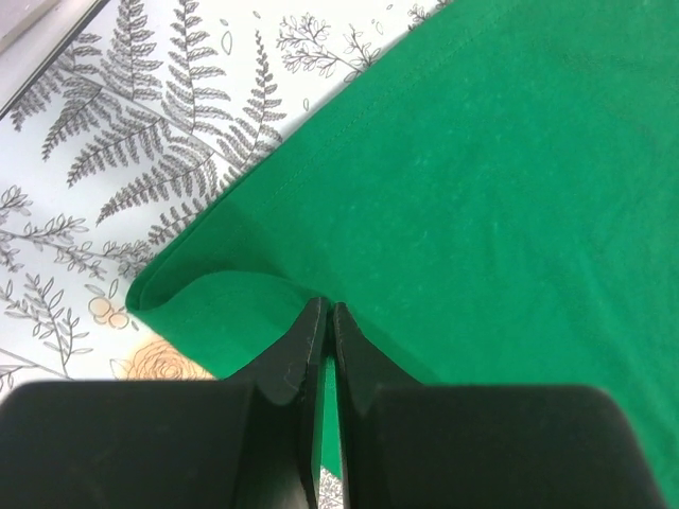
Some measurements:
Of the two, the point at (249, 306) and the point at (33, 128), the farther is the point at (249, 306).
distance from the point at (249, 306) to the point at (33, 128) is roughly 11.4 cm
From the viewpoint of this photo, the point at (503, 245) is 24.6 cm away.
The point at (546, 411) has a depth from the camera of 3.2 cm.
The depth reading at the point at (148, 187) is 17.4 cm.
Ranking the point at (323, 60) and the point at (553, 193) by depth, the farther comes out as the point at (553, 193).
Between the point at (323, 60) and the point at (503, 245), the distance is 14.7 cm.
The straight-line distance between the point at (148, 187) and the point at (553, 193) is 22.0 cm.
